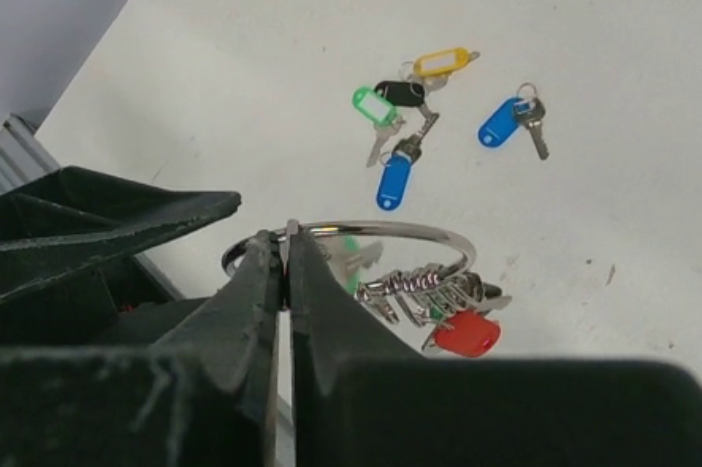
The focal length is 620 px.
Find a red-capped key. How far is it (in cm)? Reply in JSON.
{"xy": [471, 334], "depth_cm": 46.1}
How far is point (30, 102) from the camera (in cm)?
81.5
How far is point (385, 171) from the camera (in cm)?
53.0
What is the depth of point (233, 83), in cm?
64.2
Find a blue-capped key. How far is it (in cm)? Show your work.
Position in the image: (503, 124)
Edge pixels: (482, 144), (514, 111)
Size in the image = sqrt((514 - 482)^2 + (144 - 111)^2) = 46 px
Actual size ≈ 3.6 cm
Depth = focal length * actual size / size in the image = 620 * 3.6 / 46 = 48.5 cm
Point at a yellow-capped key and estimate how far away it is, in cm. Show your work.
Position in the image: (450, 60)
Edge pixels: (413, 69), (477, 55)
Size in the image = sqrt((477 - 413)^2 + (69 - 55)^2) = 66 px
Actual size ≈ 5.5 cm
Depth = focal length * actual size / size in the image = 620 * 5.5 / 66 = 51.7 cm
